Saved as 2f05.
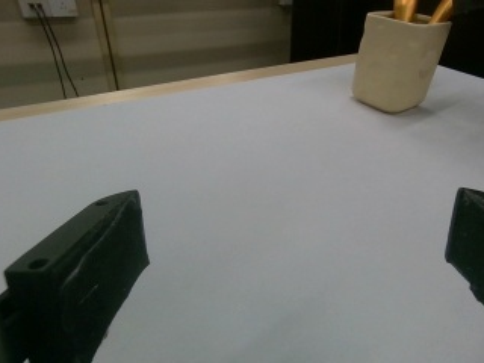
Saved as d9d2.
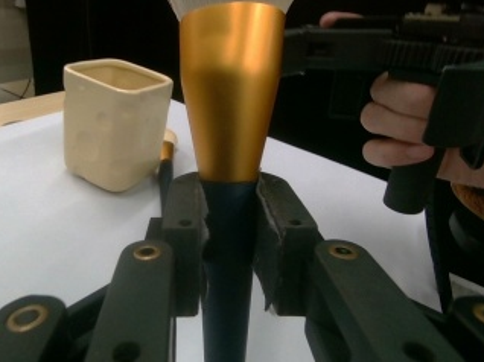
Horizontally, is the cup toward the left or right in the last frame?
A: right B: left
B
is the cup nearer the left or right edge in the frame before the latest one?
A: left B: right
B
